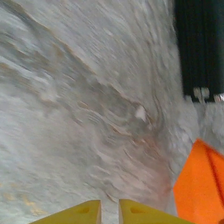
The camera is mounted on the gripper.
Horizontally speaking, is the paper at (210, 188) right of the tool tip?
yes
Would the paper at (210, 188) remain out ahead of the end effector after it moves 0.06m forward?
yes
